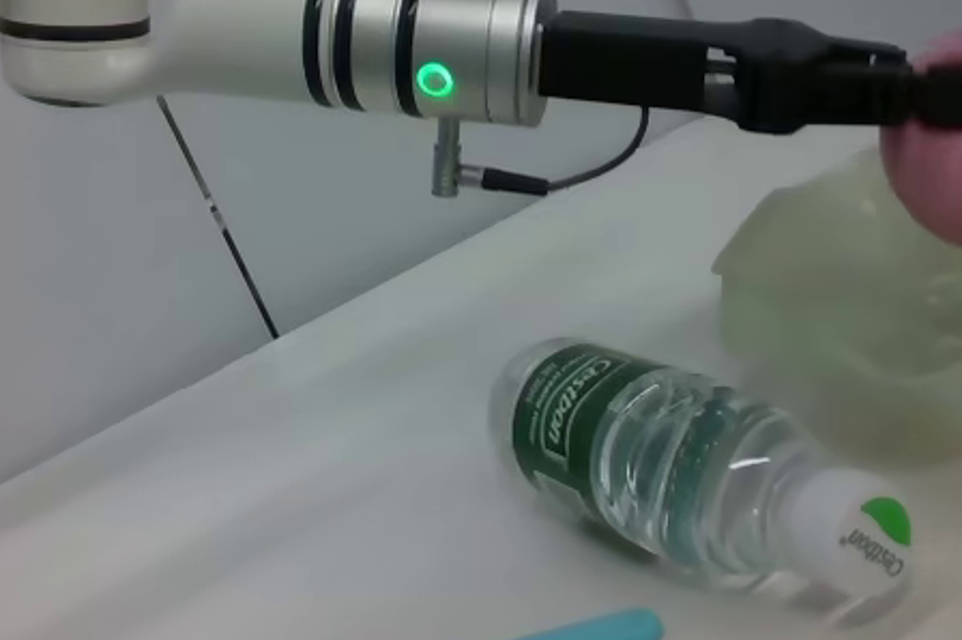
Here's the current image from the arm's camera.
Q1. How wide does the bottle measure? Answer in centimeters. No need to be exact.
A1. 6 cm

